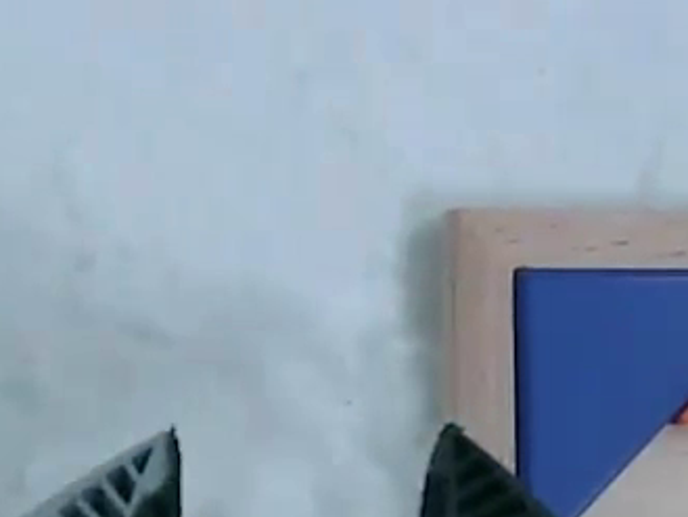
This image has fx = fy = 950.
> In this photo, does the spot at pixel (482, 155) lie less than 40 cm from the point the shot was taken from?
yep
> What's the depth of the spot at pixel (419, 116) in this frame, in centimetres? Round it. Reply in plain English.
Along the camera's viewing axis, the spot at pixel (419, 116) is 16 cm out.
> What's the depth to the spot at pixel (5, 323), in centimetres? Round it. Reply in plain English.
In this image, the depth of the spot at pixel (5, 323) is roughly 14 cm.
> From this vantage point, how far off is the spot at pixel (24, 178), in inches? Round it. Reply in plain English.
The camera is separated from the spot at pixel (24, 178) by 6 in.
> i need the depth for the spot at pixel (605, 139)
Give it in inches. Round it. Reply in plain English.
Seen from the camera, the spot at pixel (605, 139) lies at a depth of 6 in.
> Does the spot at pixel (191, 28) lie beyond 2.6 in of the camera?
yep
